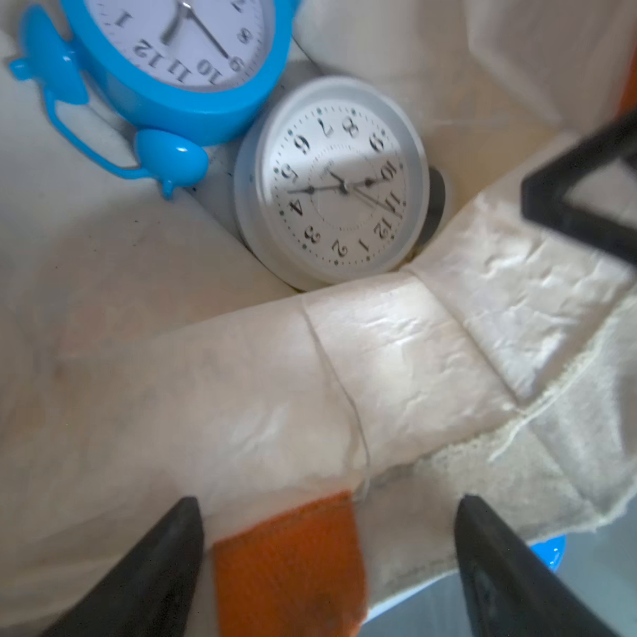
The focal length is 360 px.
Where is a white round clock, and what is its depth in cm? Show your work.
Position in the image: (330, 173)
Endpoints: (236, 204), (424, 157)
Apparent size = sqrt((424 - 236)^2 + (204 - 157)^2) = 194 px
Physical size: about 11.2 cm
Distance = focal length * physical size / apparent size = 360 * 11.2 / 194 = 20.8 cm
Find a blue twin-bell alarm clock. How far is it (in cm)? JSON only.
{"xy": [185, 62], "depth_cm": 17.5}
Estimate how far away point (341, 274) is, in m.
0.207
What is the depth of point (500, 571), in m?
0.071
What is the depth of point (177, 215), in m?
0.205
